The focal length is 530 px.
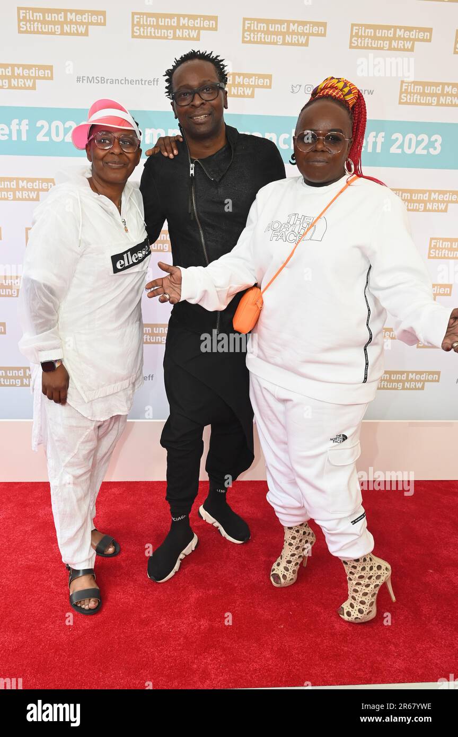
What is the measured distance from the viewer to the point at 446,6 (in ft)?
8.50

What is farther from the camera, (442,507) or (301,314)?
(442,507)

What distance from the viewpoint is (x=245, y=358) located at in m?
2.04

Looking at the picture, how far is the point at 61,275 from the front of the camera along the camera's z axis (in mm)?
1676

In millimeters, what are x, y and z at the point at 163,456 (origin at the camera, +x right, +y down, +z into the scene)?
(-358, 482, 2904)

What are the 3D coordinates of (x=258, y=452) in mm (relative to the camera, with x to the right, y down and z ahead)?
(165, 459, 2922)

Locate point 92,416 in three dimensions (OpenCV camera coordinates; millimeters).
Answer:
(-477, 168, 1857)

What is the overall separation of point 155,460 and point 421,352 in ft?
5.33

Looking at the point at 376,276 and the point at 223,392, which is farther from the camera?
the point at 223,392

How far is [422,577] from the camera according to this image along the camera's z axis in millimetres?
2203

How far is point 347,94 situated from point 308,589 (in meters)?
1.78

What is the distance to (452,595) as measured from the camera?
2.11 meters

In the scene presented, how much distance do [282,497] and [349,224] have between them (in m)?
1.01

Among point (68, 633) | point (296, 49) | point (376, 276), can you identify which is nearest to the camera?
point (376, 276)

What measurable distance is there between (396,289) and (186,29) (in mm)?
1845

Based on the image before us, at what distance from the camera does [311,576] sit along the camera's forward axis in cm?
219

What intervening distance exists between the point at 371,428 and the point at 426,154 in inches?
58.2

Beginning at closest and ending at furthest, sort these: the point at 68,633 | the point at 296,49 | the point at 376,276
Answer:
the point at 376,276
the point at 68,633
the point at 296,49

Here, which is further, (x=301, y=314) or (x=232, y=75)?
(x=232, y=75)

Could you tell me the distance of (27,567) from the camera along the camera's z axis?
7.19 feet

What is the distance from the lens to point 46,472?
9.53ft

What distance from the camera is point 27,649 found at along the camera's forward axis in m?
1.78
